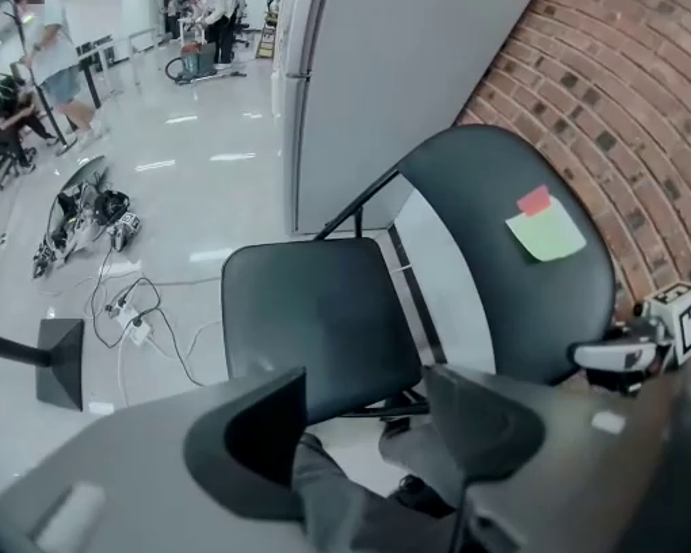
**50 cm: is the spot at pixel 447,353 farther than that from the camera? Answer yes or no.**
yes

**200 cm: is the spot at pixel 462,323 farther than that from the camera? Answer yes or no.**
no

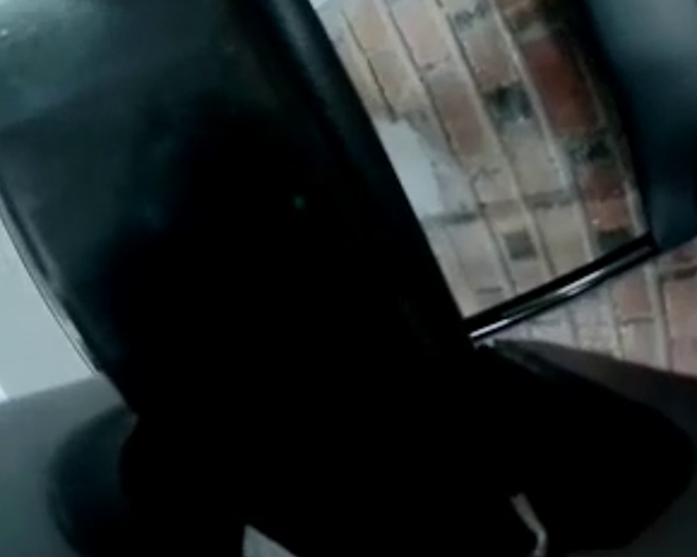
**10 cm: is the spot at pixel 541,34 farther than that from the camera? Answer yes or no.**
yes

**15 cm: is the spot at pixel 484,56 farther than that from the camera? Answer yes or no.**
yes

